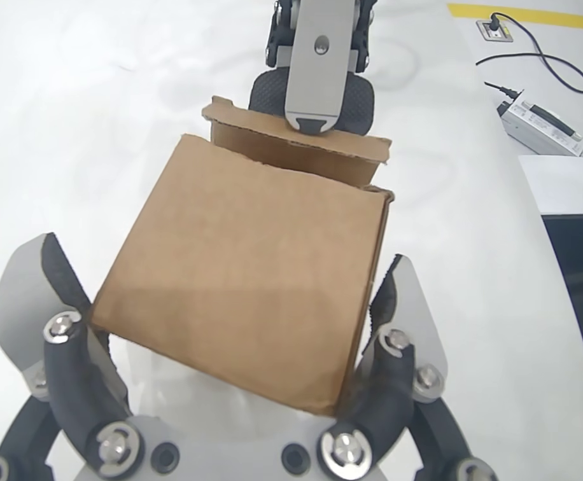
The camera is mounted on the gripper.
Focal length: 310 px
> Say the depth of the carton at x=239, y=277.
About 3.8 inches.
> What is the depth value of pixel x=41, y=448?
About 2.4 inches.
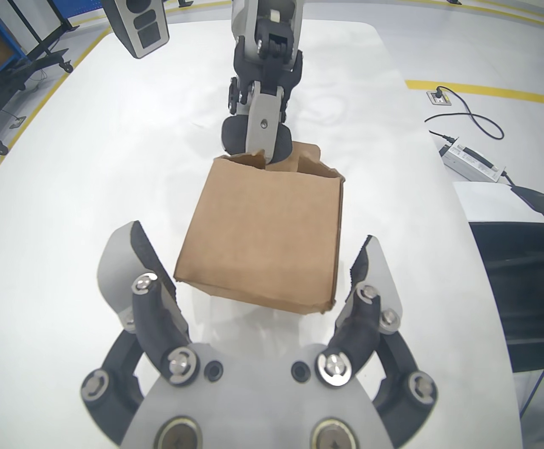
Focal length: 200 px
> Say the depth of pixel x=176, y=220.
About 8.2 inches.
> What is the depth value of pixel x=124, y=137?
About 10.4 inches.
